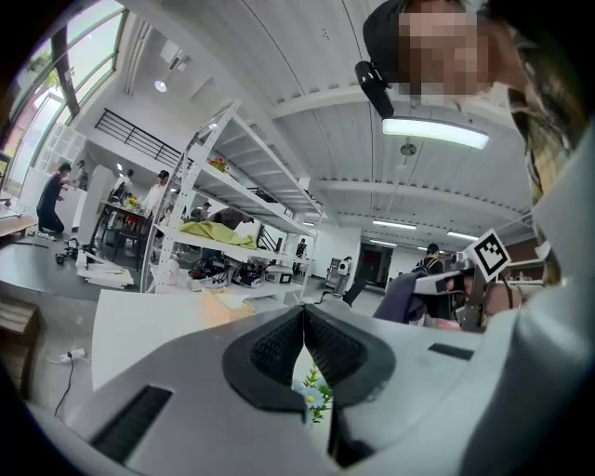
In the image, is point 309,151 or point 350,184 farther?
point 350,184

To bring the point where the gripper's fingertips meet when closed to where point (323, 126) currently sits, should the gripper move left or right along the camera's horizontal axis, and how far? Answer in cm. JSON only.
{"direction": "right", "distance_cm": 32.6}

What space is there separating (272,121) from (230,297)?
6.854 ft

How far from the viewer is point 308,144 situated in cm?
213.0

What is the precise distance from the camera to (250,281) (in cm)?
126.4

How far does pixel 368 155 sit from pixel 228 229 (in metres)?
2.329

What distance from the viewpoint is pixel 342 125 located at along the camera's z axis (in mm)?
1596

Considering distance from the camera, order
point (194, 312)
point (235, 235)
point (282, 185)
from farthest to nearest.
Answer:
point (282, 185)
point (235, 235)
point (194, 312)

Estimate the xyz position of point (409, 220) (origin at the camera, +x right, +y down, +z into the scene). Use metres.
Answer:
(3.374, -0.532, 3.717)

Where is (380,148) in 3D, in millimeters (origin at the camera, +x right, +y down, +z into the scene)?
(1212, -1362, 1753)

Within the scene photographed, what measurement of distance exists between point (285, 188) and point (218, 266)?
1.185 meters

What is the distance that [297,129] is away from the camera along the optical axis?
1.859m

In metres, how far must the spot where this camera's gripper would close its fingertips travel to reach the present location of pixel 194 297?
0.716

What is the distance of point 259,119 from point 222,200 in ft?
3.881

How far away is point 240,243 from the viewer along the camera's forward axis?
1.029 m

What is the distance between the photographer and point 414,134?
100.2 cm

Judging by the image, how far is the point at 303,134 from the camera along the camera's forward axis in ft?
6.330

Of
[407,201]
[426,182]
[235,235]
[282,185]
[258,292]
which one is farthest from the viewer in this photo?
[407,201]

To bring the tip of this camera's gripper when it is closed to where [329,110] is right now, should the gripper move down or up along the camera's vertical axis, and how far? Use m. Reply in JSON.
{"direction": "up", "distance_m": 1.674}

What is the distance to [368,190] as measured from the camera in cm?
264.3

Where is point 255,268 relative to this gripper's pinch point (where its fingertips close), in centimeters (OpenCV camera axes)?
(-55.7, 31.4, 152.5)

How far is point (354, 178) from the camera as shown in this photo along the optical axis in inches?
107.60

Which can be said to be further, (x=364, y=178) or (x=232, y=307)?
(x=364, y=178)

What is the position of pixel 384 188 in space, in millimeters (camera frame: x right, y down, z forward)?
(1684, -1002, 2504)

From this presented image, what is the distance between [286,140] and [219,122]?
1486 mm

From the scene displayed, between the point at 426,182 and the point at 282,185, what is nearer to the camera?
the point at 282,185

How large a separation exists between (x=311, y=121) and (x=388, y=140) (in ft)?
3.656
